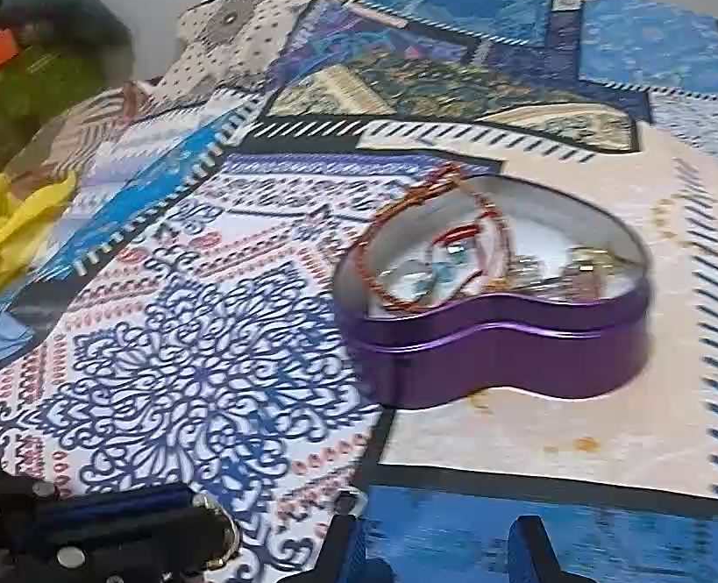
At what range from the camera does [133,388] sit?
202 mm

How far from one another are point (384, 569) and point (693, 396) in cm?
10.3

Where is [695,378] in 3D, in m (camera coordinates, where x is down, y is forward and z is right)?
(0.023, 0.142, 0.103)

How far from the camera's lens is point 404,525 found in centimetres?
13.3

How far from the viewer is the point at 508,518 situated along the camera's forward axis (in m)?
0.124

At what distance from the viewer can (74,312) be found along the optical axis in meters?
0.233

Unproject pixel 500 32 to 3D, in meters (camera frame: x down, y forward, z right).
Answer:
(-0.358, 0.659, 0.175)

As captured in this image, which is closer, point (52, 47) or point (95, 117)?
point (95, 117)

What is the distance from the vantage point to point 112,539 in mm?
117

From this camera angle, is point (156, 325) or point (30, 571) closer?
point (30, 571)

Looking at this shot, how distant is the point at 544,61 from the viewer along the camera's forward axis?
60.3 centimetres

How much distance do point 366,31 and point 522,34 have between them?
22.4 cm

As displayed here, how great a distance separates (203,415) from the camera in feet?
0.606

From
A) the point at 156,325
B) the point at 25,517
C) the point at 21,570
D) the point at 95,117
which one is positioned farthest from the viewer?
the point at 95,117

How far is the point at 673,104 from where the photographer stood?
20.09 inches

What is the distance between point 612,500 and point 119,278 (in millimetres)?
233

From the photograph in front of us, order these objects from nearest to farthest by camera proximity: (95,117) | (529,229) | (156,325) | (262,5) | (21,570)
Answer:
1. (21,570)
2. (529,229)
3. (156,325)
4. (262,5)
5. (95,117)

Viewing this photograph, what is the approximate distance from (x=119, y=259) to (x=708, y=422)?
0.262 m

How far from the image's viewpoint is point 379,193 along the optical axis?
280 mm

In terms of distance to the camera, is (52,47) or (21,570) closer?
(21,570)

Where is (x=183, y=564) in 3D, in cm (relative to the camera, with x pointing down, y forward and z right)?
(7.1, 13.0, -5.0)

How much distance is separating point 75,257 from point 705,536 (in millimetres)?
295

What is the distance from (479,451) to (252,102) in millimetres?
312
